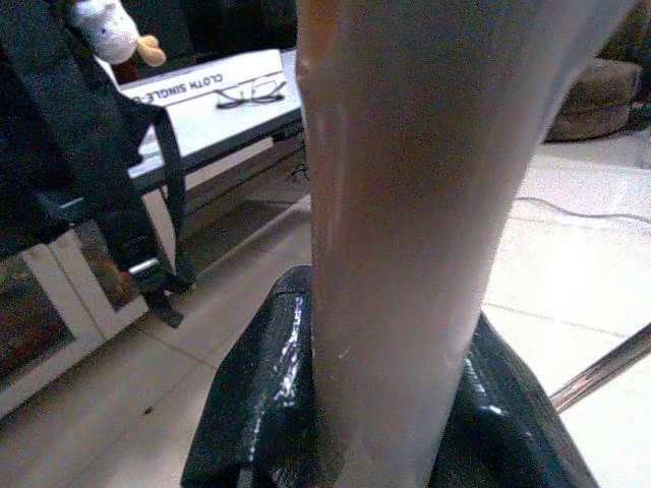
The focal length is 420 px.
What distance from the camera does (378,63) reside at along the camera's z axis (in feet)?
0.175

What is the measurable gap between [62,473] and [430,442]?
1.117 metres

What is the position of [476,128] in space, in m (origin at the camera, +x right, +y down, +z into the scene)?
(0.020, -0.016, 0.056)

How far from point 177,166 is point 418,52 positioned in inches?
19.54

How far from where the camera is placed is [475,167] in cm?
5.8

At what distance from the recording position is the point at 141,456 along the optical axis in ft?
2.906

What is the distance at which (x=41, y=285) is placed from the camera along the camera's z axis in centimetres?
107.5

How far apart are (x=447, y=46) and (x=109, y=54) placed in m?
0.561

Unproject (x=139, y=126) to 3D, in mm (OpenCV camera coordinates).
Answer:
(-224, -139, 485)

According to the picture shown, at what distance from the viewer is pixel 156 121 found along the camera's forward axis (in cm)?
49.3

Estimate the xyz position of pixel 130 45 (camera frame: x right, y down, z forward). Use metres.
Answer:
(-0.246, -0.246, 0.508)

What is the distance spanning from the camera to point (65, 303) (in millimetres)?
1134

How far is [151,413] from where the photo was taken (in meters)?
0.981

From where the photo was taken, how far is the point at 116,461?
0.888 m

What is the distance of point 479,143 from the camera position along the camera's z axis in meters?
0.057

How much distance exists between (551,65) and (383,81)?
0.023 m
